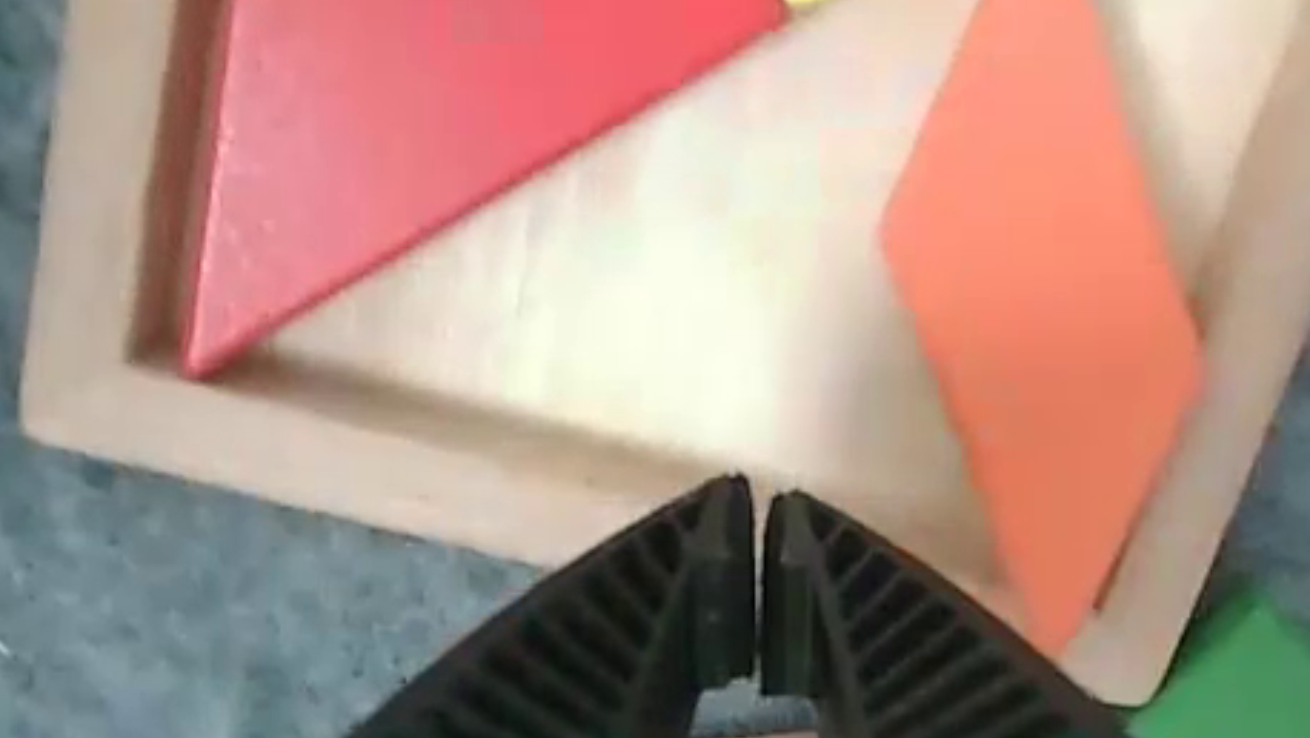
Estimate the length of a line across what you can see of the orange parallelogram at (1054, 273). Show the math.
Actual size ≈ 2.6 cm
Endpoints: (913, 314), (1168, 241)
Apparent size = √((1168 − 913)² + (314 − 241)²) = 265 px
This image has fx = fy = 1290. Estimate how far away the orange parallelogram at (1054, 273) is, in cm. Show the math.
Distance = focal length × actual size ÷ apparent size = 1290 × 2.6 ÷ 265 = 12.7 cm
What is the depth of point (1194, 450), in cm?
13.3
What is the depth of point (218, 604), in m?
0.142
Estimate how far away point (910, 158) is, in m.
0.126
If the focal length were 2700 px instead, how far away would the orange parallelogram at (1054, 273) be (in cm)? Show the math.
Distance = focal length × actual size ÷ apparent size = 2700 × 2.6 ÷ 265 = 26.5 cm
